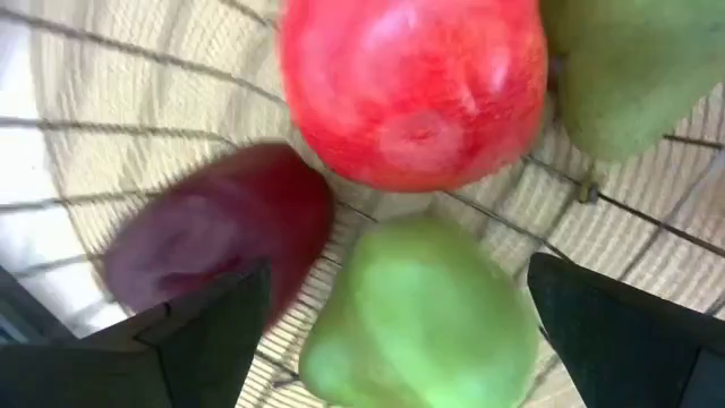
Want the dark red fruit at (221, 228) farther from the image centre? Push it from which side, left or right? right
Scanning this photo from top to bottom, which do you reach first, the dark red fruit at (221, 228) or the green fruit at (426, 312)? the dark red fruit
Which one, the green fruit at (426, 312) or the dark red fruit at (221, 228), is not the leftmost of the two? the green fruit
